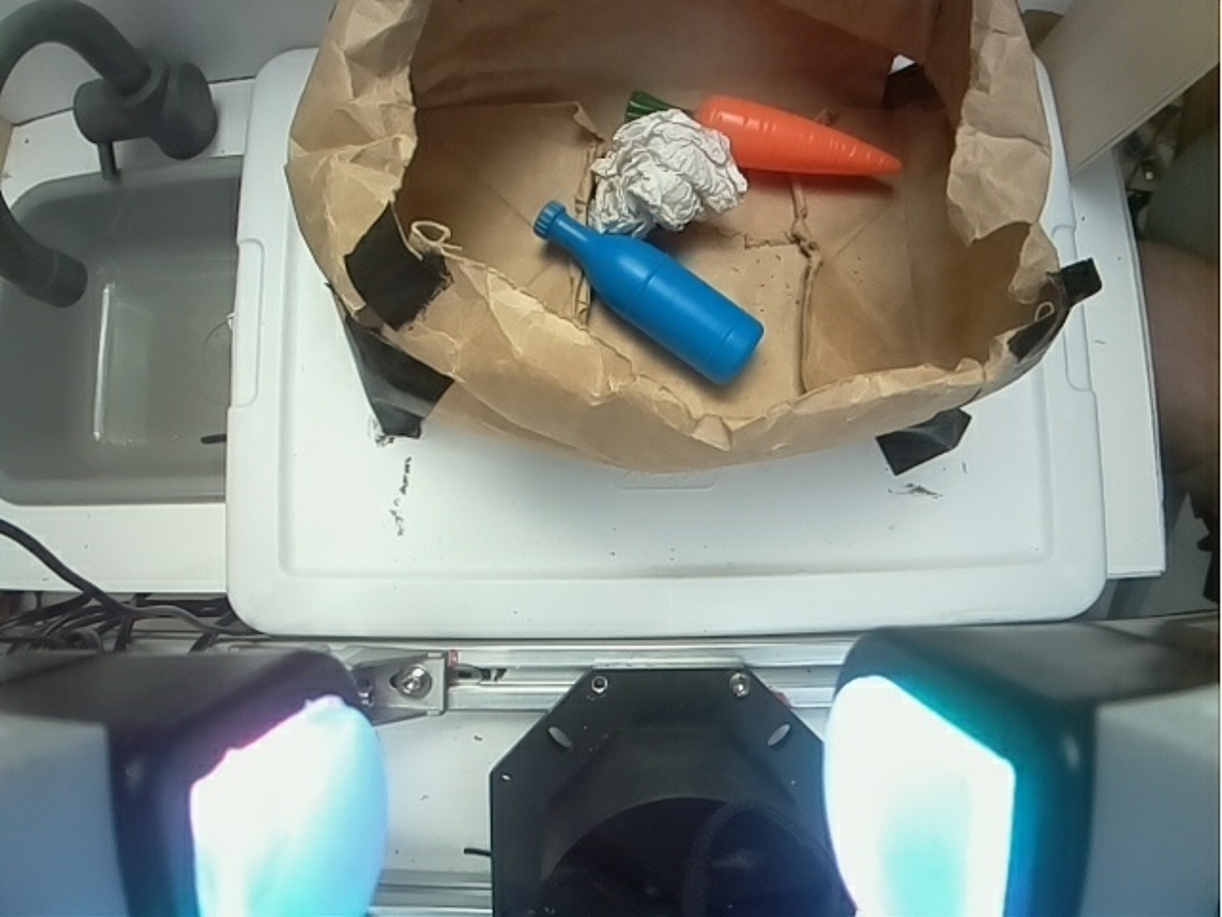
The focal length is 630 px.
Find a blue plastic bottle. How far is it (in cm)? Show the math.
Position in the image: (652, 295)
Edge pixels: (541, 212), (748, 362)
Span in the image = √((748 - 541)² + (362 - 212)²) = 256 px
Physical span ≈ 11.3 cm
Depth = focal length · physical span / span in the image = 630 · 11.3 / 256 = 27.8 cm
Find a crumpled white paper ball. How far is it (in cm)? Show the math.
Position in the image: (667, 170)
Edge pixels: (590, 200), (729, 145)
Span in the image = √((729 - 590)² + (200 - 145)²) = 149 px
Physical span ≈ 6.4 cm
Depth = focal length · physical span / span in the image = 630 · 6.4 / 149 = 27.1 cm
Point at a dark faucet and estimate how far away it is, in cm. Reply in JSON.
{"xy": [115, 88], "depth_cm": 29.2}
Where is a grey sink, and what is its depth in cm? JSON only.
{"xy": [115, 362], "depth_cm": 32.7}
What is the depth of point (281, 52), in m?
0.318
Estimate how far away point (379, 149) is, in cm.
20.0
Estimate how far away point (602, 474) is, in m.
0.290
